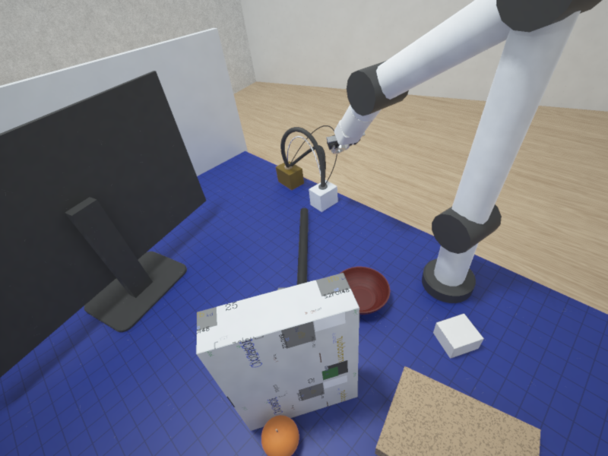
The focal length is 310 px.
the bowl seen at (368, 288) depth = 74.4 centimetres
viewer distance to the monitor seen at (90, 213) = 63.9 centimetres
range offset the point at (179, 237) behind the point at (308, 317) = 57.9 centimetres
camera proximity the point at (163, 126) vs the box seen at (450, 424) = the box seen at (450, 424)
depth separation the point at (429, 327) to the point at (151, 225) = 14.8 centimetres
spatial distance the point at (524, 38) to the monitor seen at (90, 213) = 76.9 centimetres
the point at (524, 38) depth = 37.2 centimetres
